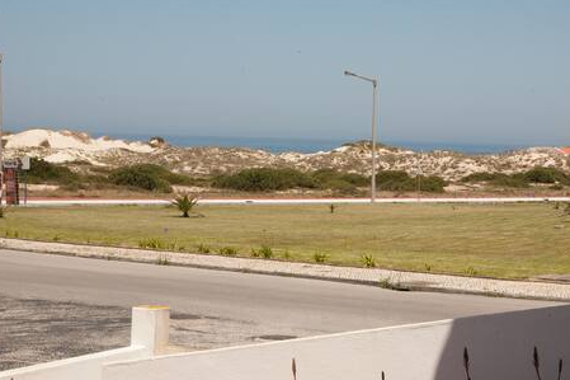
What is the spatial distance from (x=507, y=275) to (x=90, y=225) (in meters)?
21.7

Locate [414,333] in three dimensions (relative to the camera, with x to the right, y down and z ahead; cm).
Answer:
(90, 99, 714)

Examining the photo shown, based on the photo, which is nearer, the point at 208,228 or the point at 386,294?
the point at 386,294

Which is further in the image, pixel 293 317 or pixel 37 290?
pixel 37 290

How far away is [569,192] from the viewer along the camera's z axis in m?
76.7

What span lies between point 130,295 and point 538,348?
1396 centimetres

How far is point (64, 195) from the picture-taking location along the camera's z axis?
220ft

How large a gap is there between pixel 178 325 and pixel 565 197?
54757mm

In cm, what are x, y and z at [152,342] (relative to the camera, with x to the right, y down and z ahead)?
(-113, 130, 890)

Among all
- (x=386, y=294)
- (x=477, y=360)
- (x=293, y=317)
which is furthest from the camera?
(x=386, y=294)

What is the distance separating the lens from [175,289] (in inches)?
826

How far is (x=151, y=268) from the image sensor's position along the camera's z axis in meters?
25.0

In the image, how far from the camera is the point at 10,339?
48.1ft

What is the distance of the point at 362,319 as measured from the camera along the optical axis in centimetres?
1686

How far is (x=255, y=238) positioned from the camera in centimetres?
3482

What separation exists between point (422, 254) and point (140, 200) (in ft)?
122

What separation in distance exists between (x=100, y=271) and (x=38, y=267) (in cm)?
174

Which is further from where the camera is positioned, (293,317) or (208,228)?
(208,228)

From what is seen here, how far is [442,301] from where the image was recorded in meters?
18.8

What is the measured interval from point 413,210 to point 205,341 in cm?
3729

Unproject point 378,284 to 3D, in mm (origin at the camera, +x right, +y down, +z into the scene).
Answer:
(1958, 1959, 21538)

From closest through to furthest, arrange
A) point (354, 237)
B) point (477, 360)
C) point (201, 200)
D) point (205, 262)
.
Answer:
point (477, 360), point (205, 262), point (354, 237), point (201, 200)

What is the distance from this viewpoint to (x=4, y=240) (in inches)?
1240
